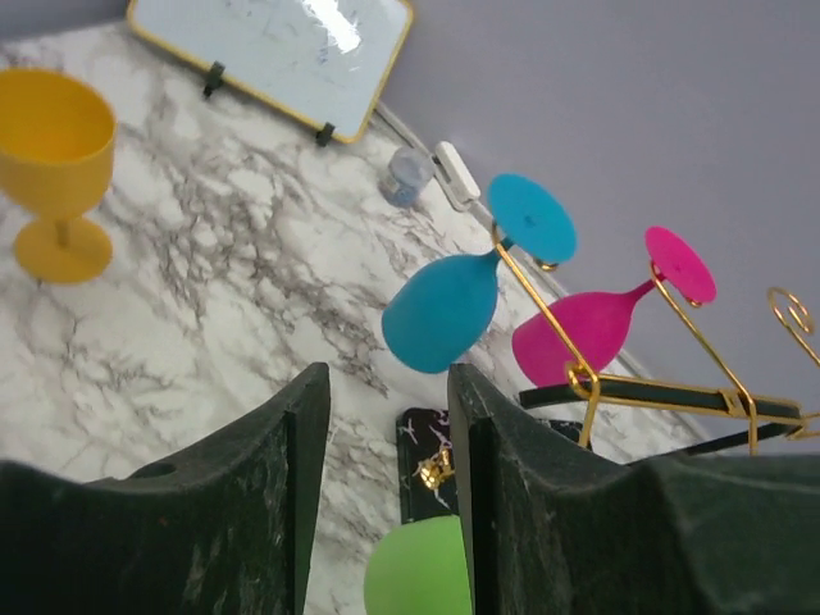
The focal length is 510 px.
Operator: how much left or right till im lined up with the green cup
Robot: 0.9 cm to the right
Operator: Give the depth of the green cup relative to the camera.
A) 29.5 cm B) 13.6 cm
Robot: A
